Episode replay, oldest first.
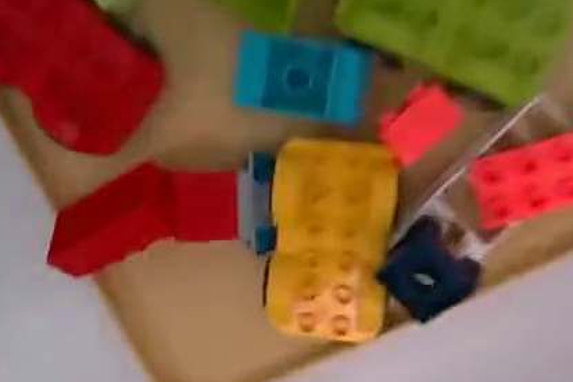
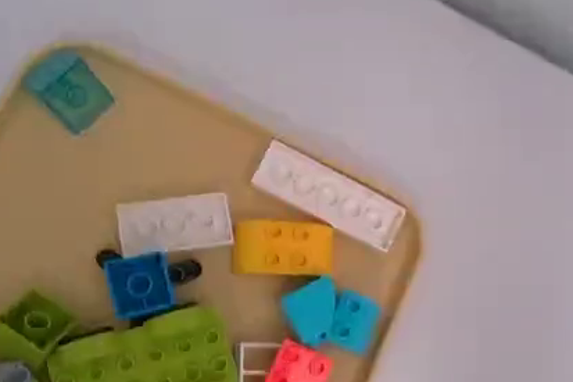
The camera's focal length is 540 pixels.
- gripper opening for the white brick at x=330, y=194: 1.3 in
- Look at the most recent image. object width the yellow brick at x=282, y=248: 1.3 in
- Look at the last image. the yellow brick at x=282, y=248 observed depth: 12.8 in
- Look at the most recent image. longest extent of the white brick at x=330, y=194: 3.8 in
